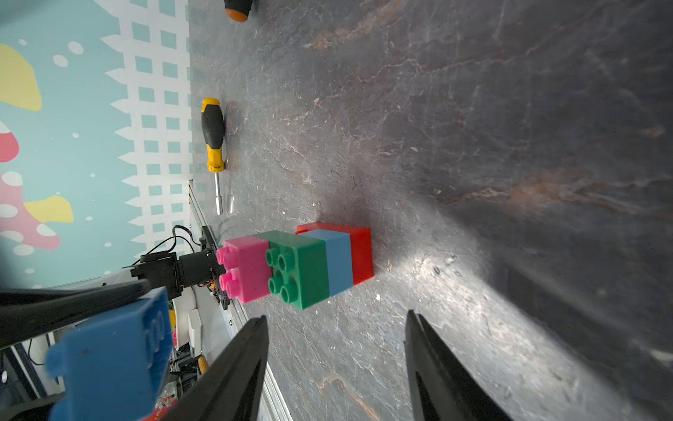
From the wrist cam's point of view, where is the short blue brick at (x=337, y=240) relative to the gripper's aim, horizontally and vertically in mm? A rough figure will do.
Right 3 mm, then up 8 mm.
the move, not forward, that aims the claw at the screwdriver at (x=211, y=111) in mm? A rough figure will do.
Left 186 mm, then up 44 mm.
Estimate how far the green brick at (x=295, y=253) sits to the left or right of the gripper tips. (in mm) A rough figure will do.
Left 20 mm.
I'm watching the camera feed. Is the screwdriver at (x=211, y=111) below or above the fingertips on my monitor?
Above.
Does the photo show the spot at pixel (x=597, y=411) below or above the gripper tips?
Below.
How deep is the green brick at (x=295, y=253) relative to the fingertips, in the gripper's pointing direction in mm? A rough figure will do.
36 mm.
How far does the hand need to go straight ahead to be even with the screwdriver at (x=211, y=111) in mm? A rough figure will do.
314 mm.
